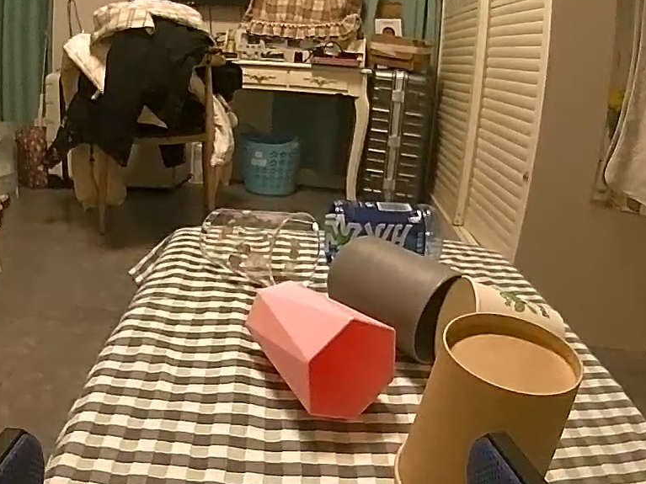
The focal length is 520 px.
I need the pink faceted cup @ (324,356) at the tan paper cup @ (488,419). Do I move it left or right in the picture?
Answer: right
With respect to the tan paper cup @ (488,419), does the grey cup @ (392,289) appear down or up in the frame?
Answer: up
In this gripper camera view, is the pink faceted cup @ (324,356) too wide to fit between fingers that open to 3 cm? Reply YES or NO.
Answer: YES
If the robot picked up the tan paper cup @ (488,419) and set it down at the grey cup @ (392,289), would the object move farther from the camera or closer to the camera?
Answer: farther
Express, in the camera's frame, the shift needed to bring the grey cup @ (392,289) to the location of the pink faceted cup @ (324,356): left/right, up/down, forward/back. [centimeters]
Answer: left by 5.9, down by 3.7, back by 7.7
